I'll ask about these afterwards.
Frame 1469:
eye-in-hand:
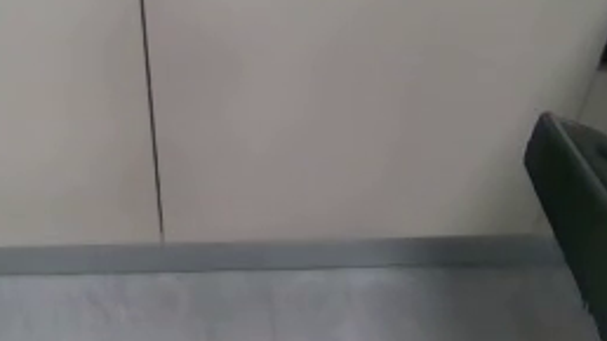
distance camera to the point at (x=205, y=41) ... 675 millimetres.
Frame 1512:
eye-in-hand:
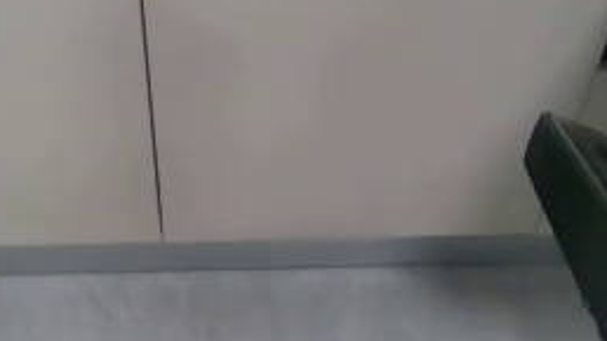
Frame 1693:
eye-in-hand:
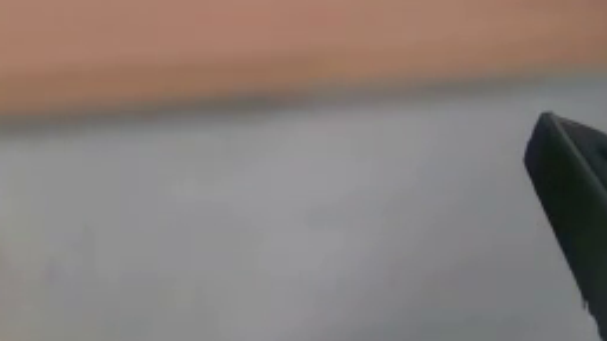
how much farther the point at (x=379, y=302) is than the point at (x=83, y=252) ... 83 millimetres.
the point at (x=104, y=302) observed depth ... 353 millimetres.
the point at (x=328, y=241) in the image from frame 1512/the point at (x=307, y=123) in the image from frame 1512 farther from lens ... The point at (x=328, y=241) in the image from frame 1512.
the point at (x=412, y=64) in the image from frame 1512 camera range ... 728 millimetres.
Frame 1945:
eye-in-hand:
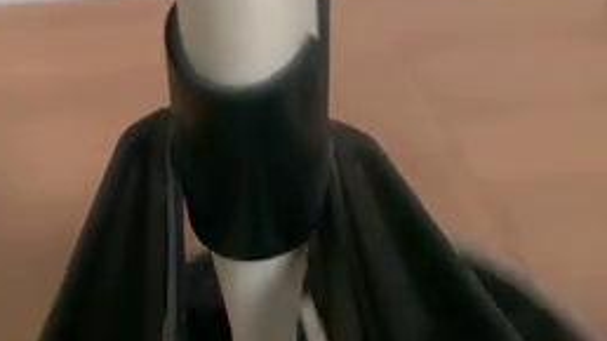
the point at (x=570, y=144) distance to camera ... 564 millimetres.
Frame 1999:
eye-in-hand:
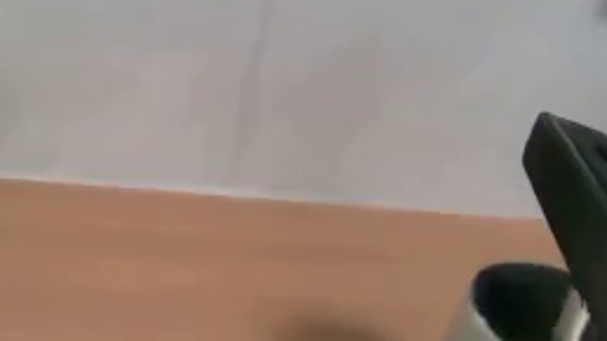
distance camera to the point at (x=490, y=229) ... 1082 millimetres.
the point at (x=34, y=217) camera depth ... 817 millimetres.
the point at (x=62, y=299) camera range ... 712 millimetres.
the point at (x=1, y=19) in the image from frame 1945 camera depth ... 555 millimetres.
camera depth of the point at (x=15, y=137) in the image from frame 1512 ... 718 millimetres.
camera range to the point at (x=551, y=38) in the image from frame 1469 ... 726 millimetres.
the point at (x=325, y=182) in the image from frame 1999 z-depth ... 1047 millimetres.
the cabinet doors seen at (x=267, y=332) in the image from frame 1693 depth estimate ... 402 millimetres.
